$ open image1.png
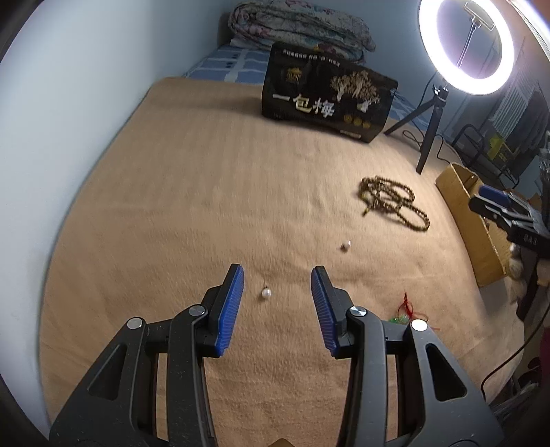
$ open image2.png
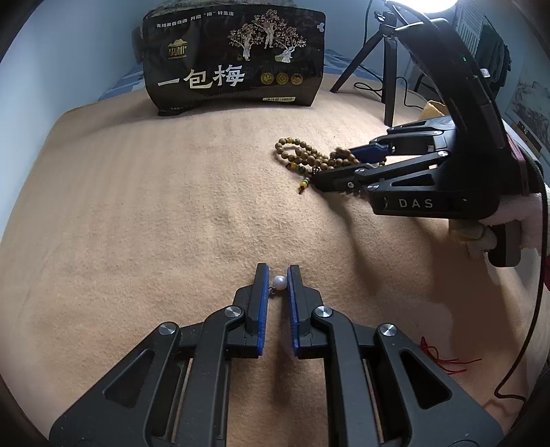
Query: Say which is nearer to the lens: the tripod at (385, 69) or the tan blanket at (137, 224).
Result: The tan blanket
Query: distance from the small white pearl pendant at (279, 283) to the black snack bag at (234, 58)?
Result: 255 millimeters
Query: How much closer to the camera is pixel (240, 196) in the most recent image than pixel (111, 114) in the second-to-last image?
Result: 86 millimeters
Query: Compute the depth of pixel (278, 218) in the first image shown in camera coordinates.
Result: 235 millimeters
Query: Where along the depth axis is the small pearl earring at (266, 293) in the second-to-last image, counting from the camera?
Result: 185 millimeters
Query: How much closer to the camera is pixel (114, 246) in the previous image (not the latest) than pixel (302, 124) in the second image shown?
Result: 61 millimeters
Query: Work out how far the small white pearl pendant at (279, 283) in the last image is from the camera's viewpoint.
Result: 117 millimeters
